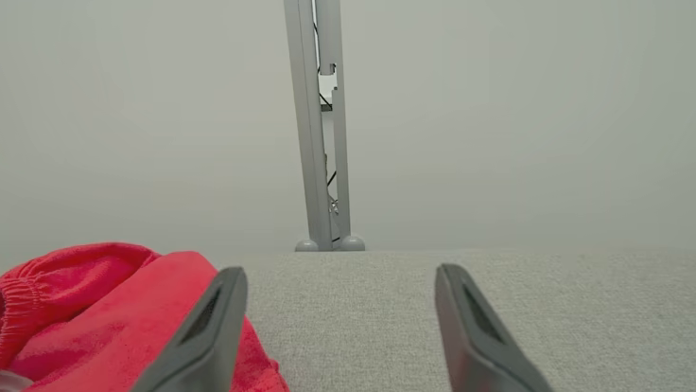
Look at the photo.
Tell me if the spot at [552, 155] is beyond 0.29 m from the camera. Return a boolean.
True

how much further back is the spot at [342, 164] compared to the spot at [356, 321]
Looks like 0.390 m.

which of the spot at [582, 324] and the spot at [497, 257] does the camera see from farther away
The spot at [497, 257] is further away.

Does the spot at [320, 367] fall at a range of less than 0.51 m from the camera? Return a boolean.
True

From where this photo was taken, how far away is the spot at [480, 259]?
It's about 0.416 m away.

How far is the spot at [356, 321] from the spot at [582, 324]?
Roughly 0.152 m in a straight line.

